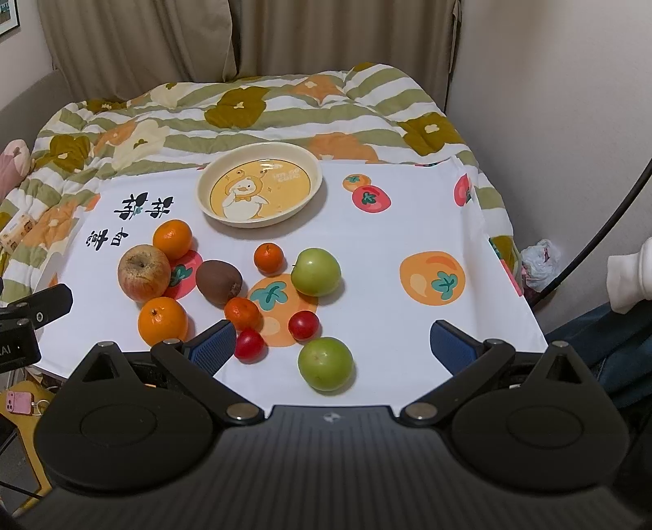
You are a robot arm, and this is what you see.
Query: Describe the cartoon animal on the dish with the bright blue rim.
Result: The dish's rim is cream rather than blue, and the cartoon in it is a white and yellow animal.
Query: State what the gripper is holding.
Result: Nothing, its jaws are empty.
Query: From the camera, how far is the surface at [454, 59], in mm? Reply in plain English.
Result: From where the picture was taken, the surface at [454, 59] is about 1169 mm away.
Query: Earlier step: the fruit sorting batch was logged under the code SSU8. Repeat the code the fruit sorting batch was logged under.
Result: The batch was logged under the code SSU8.
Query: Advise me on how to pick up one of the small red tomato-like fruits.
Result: Close the jaws slowly around its middle with light force so that it doesn't get crushed or roll away.
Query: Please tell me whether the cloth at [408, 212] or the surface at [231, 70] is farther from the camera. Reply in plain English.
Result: For the cloth at [408, 212] versus the surface at [231, 70], the deeper object is the surface at [231, 70].
